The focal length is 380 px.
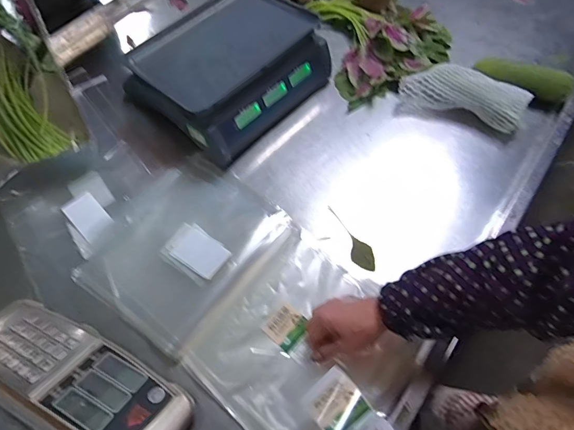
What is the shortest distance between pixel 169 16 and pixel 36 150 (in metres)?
0.52

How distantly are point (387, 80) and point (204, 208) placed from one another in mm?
453

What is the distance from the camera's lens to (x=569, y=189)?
1618 millimetres

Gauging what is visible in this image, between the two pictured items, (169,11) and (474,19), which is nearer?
(474,19)

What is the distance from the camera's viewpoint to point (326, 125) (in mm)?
762

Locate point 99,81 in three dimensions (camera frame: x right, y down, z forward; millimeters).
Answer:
(-438, -312, 870)

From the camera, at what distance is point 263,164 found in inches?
28.59

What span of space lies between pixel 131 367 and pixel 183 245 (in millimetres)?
197

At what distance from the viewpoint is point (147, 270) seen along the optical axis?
0.63m

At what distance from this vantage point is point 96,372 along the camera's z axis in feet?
1.71

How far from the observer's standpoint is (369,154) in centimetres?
71.1

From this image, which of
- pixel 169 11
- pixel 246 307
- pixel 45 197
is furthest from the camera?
pixel 169 11

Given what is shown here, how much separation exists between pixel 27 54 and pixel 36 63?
0.054 ft

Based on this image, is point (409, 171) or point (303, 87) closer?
point (409, 171)

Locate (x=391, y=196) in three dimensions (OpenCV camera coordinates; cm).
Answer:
(18.3, -3.4, 67.3)

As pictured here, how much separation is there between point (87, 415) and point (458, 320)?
1.490ft

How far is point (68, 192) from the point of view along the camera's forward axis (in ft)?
2.40

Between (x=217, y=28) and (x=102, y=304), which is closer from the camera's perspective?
(x=102, y=304)

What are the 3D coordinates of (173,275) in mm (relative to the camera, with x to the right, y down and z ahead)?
(-182, 96, 618)

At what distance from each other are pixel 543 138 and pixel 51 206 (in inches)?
35.92

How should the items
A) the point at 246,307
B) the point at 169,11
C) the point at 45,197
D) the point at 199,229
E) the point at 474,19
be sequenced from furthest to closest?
the point at 169,11, the point at 474,19, the point at 45,197, the point at 199,229, the point at 246,307

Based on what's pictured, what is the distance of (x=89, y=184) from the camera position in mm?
736

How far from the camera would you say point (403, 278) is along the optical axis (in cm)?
46.3
